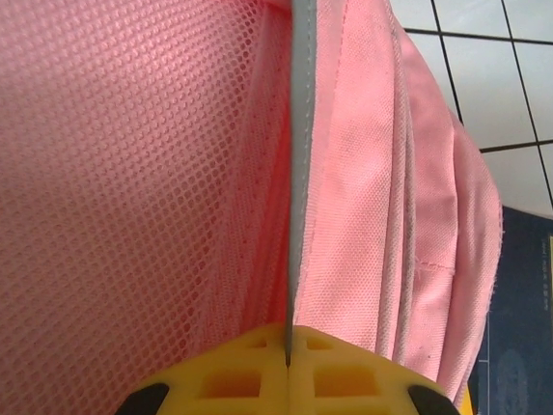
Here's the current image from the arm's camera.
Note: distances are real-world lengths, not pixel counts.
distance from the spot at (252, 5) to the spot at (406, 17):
237 millimetres
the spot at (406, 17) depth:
293 millimetres
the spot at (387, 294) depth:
123 millimetres
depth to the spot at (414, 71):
168 millimetres
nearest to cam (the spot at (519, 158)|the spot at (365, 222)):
the spot at (365, 222)
